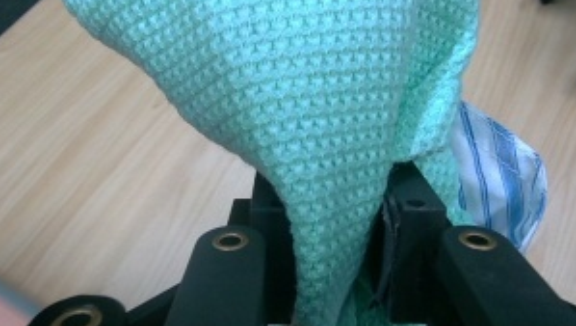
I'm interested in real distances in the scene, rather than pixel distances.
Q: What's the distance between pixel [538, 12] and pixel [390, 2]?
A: It's about 0.351 meters.
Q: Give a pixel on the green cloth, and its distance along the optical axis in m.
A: [316, 97], 0.076 meters
